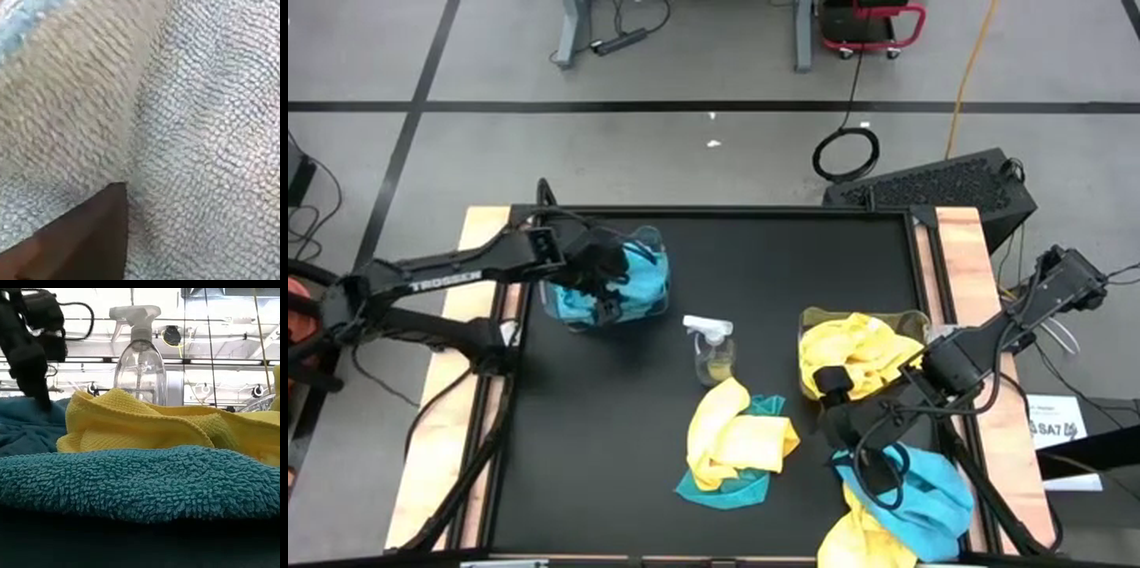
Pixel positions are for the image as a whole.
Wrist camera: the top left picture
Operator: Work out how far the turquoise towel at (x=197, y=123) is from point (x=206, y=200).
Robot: 0.020 metres
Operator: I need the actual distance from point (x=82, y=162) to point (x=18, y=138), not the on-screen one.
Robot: 0.017 metres
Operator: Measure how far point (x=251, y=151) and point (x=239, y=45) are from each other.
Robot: 0.031 metres
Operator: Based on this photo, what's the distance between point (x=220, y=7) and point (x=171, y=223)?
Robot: 0.062 metres
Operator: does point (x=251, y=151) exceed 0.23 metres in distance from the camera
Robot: nope
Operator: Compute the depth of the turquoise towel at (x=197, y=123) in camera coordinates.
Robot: 0.107 metres
